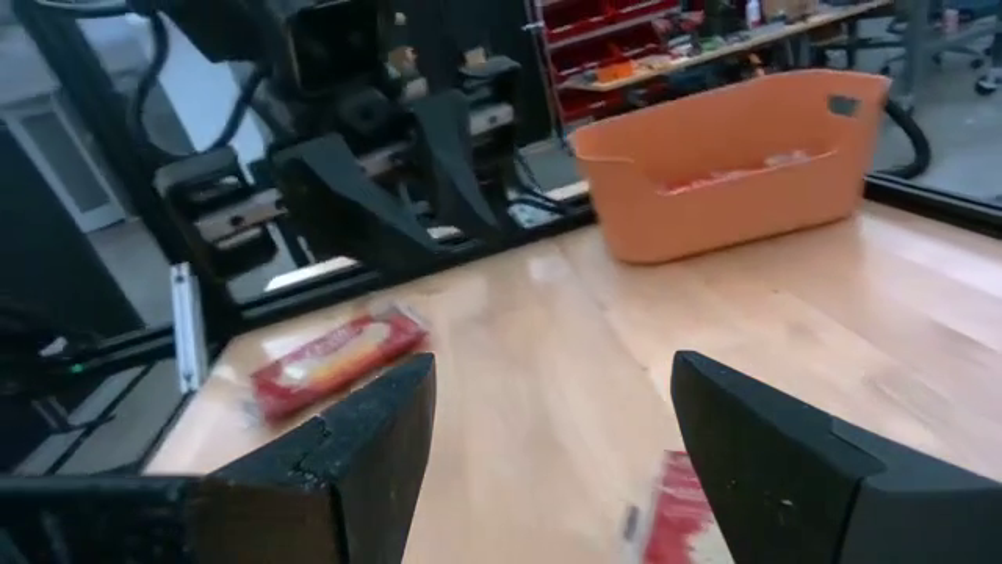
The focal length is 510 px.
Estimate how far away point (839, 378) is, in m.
0.308
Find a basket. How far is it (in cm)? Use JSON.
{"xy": [760, 133], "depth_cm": 58.4}
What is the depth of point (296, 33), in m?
0.212
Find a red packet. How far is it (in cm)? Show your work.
Location: (378, 337)
Edge pixels: (256, 403), (415, 318)
Size in the image = √((415 - 256)² + (403 - 318)²) = 180 px
Physical size ≈ 15.8 cm
Distance from the camera = focal length × physical size / size in the image = 510 × 15.8 / 180 = 44.8 cm
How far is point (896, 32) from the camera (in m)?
3.155
